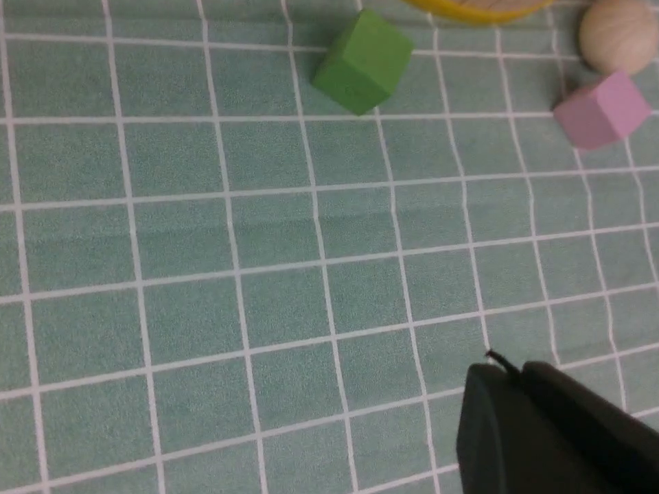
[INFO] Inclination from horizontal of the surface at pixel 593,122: 83°
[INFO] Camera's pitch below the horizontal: 62°
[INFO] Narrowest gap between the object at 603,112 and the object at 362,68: 12.3 centimetres
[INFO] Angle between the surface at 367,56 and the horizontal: 1°
